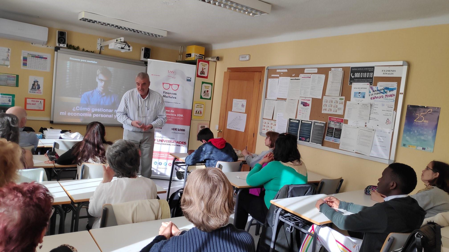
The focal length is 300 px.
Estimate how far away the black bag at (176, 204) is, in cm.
242.0
